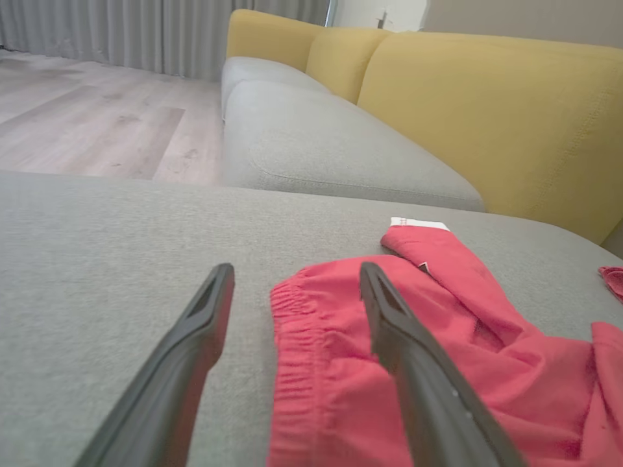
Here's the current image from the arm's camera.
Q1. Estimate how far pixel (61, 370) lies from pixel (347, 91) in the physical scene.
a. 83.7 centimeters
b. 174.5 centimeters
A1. b.

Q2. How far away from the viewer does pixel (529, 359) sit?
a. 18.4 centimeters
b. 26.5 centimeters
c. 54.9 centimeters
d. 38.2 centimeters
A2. a.

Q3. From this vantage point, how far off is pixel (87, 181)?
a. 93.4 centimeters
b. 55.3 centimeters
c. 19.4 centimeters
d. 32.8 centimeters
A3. d.

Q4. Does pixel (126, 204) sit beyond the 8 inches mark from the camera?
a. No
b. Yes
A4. b.

